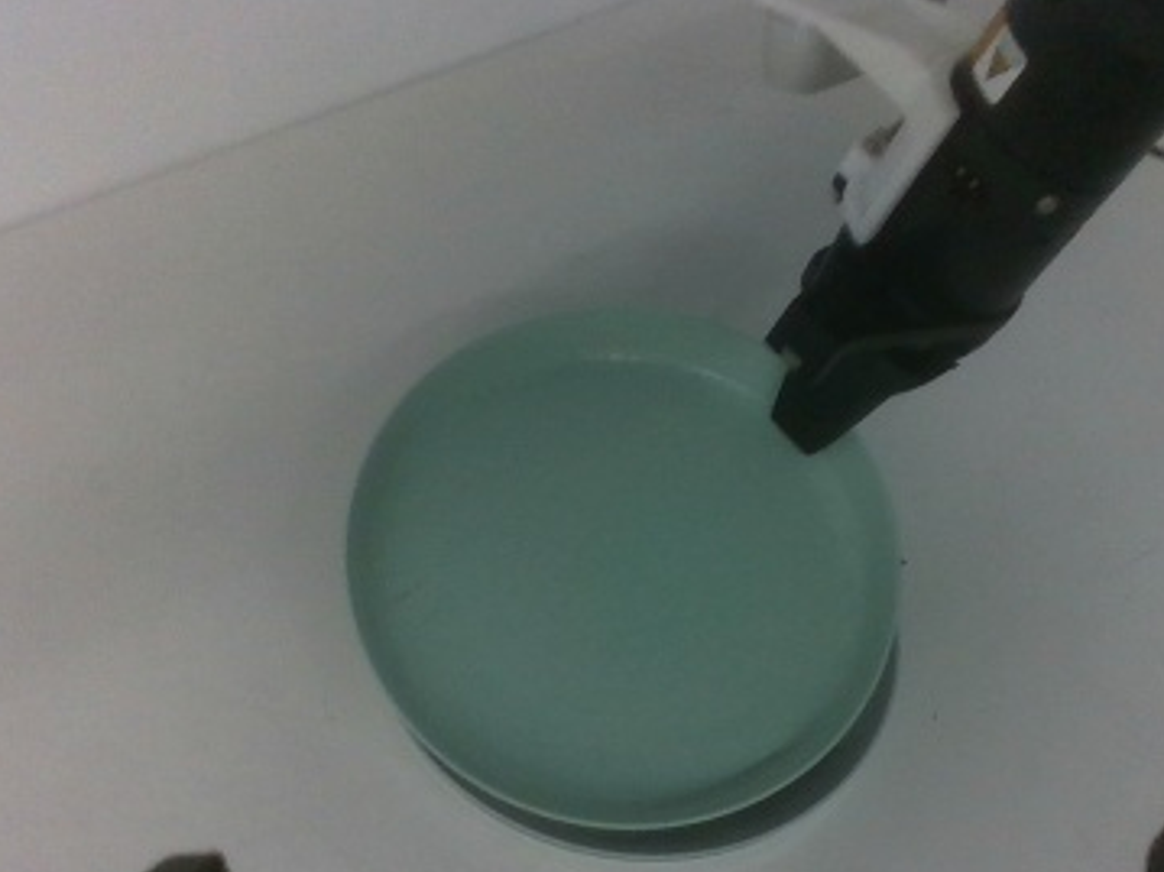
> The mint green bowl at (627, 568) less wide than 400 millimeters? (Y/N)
Y.
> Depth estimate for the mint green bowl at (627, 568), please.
56 centimeters.
